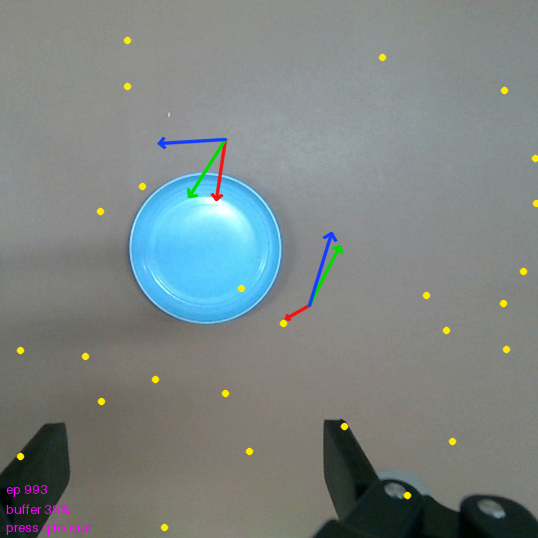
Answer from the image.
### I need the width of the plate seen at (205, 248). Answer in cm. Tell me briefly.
I'd say 19.9 cm.

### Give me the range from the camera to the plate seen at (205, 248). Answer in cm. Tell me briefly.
57.8 cm from the camera.

